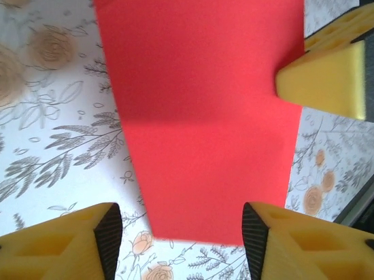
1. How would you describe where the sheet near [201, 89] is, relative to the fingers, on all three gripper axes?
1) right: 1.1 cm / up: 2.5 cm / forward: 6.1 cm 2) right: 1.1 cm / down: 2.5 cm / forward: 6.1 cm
1)
